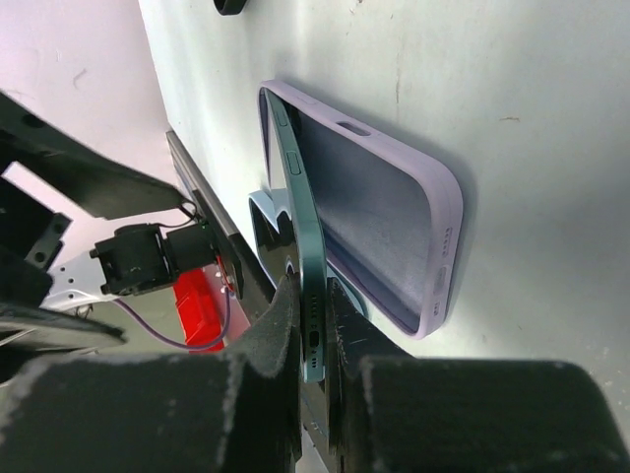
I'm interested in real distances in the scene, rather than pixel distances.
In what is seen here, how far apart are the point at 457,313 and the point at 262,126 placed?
6.01 inches

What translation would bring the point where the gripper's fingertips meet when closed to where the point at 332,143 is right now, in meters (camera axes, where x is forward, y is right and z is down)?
(0.027, 0.007, -0.061)

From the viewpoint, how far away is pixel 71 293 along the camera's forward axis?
0.457 meters

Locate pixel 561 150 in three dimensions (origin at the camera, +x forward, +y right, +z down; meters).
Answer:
(0.089, 0.057, -0.021)

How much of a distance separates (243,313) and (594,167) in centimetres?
52.4

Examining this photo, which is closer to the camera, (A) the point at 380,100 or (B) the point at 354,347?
(B) the point at 354,347

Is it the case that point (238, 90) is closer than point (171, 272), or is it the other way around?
point (238, 90)

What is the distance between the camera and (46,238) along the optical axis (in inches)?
8.71

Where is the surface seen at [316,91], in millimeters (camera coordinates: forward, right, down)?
(183, -1, -70)

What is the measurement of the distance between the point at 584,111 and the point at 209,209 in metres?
0.503

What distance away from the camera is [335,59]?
16.1 centimetres

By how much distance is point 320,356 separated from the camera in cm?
11.6

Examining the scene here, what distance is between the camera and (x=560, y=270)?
0.324 ft

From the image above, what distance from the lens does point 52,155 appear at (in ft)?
0.632

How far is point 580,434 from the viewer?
0.030 meters

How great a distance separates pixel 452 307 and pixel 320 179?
0.094m

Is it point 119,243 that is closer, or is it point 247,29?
point 247,29

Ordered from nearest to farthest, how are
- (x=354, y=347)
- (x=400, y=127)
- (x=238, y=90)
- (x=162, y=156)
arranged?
1. (x=354, y=347)
2. (x=400, y=127)
3. (x=238, y=90)
4. (x=162, y=156)

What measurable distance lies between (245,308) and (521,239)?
0.465 m

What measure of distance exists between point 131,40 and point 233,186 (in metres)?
0.417

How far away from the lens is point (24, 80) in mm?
584

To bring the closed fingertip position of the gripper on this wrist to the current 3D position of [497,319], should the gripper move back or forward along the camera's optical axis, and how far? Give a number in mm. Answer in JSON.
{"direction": "back", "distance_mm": 26}

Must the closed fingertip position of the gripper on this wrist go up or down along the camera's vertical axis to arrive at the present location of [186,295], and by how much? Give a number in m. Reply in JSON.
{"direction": "down", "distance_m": 0.117}

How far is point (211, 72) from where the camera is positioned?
0.337 m

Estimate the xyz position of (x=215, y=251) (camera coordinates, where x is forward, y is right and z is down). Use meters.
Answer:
(0.536, -0.145, 0.018)

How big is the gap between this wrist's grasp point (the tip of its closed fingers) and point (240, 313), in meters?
0.464

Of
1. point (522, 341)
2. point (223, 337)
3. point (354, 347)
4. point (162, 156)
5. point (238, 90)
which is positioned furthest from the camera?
point (223, 337)
